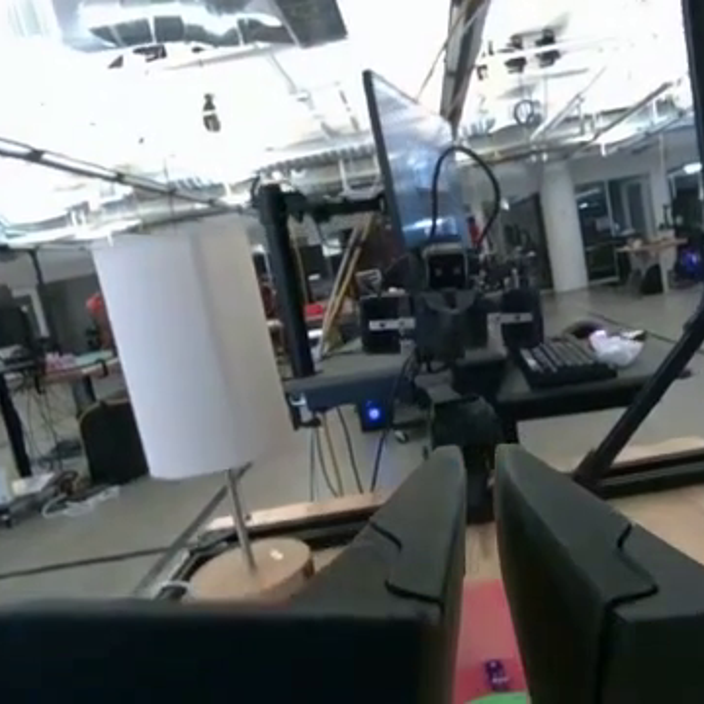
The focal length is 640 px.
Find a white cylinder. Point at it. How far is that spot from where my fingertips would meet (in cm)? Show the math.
Where the fingertips would meet: at (480, 468), depth ≈ 11.0 cm
White cylinder: at (178, 286), depth ≈ 61.0 cm
Forward = object depth − fingertip depth = 61.0 − 11.0 = 50.0 cm
Right of the fingertips ≈ -24.4 cm
Down from the fingertips ≈ -8.8 cm
Distance = √(forward² + right² + down²) = √(50.0² + (-24.4)² + (-8.8)²) = 56.3 cm
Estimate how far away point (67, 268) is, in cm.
510.2
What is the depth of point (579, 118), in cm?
517.3
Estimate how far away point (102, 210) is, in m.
5.12
